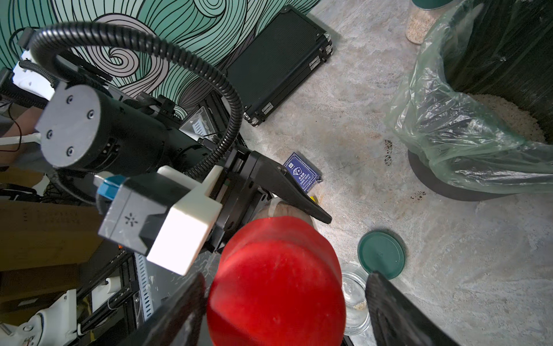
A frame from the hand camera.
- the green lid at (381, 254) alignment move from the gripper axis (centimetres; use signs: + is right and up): (18.8, -21.1)
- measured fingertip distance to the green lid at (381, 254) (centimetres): 35.0
